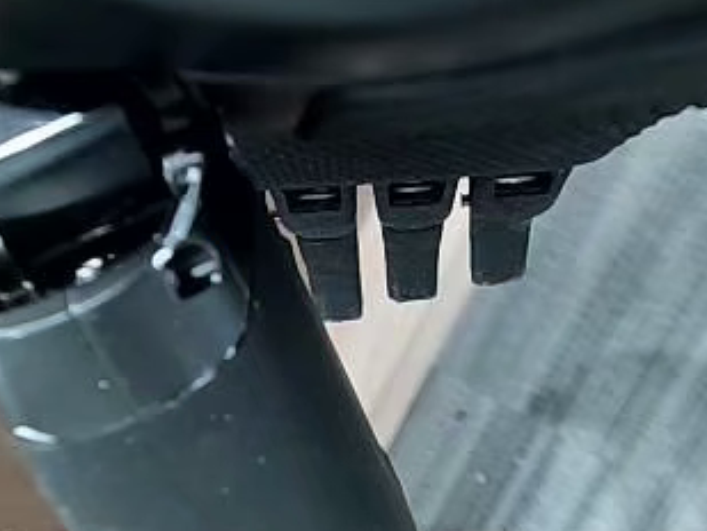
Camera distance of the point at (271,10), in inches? 2.0 in
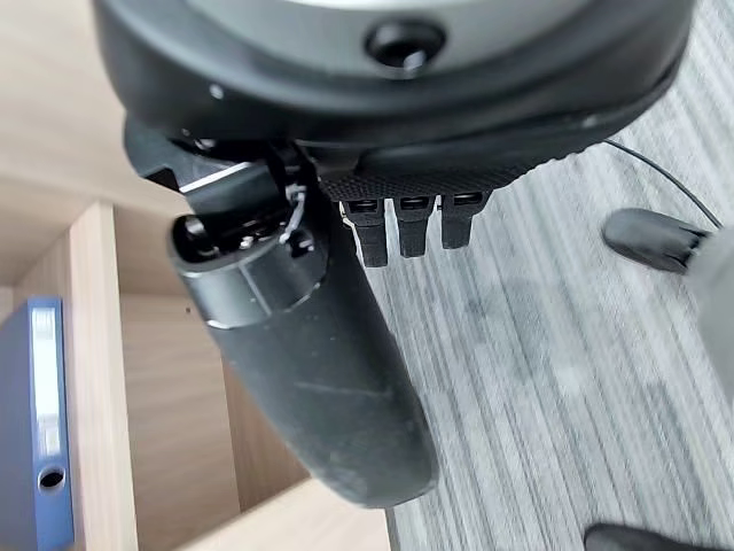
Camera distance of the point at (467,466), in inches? 23.9 in
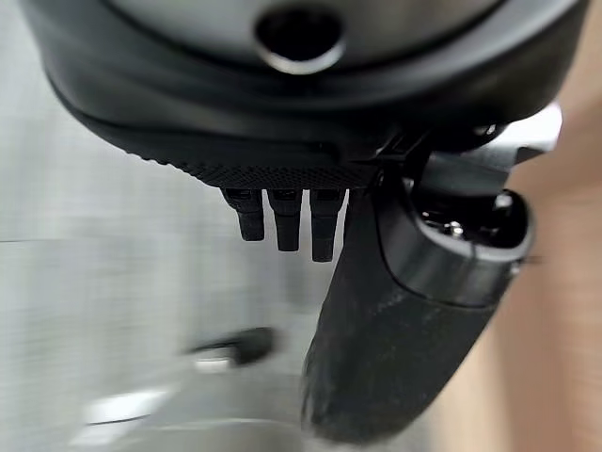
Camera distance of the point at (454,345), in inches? 2.4 in
